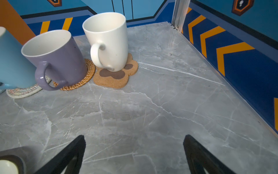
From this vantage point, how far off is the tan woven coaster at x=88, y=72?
259 mm
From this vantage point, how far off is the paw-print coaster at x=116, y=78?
238 mm
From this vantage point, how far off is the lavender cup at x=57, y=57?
175 mm
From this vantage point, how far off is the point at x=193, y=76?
235 mm
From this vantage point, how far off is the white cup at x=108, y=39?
170 mm
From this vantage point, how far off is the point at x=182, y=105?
195 mm
